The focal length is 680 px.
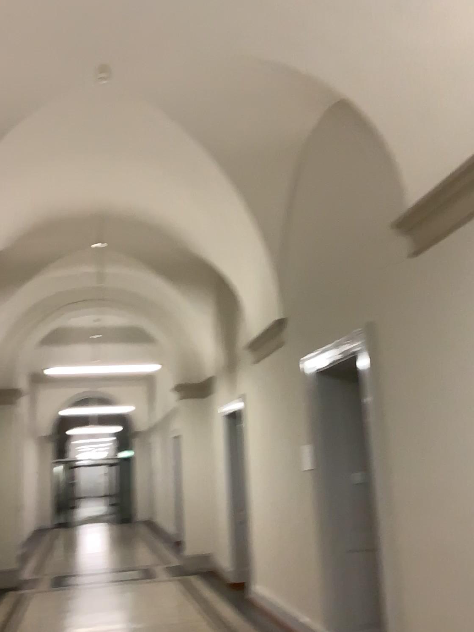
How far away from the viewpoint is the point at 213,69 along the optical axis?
5.02 meters

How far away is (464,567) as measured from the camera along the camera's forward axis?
342cm

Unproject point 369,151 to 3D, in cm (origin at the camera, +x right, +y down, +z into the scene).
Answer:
(84, -104, 437)

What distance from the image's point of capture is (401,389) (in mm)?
4136

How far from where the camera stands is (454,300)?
3608 millimetres

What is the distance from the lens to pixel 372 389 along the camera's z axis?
4385 millimetres

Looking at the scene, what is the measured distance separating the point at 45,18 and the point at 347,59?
2035mm

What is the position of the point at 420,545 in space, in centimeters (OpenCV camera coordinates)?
(102, 127, 375)

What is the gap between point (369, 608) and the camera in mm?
4398

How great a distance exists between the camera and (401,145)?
4.04 m

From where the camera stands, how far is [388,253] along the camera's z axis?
13.9ft

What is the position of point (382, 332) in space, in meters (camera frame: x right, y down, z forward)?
(0.92, 0.11, 4.34)

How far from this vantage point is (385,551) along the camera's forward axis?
4.16 metres
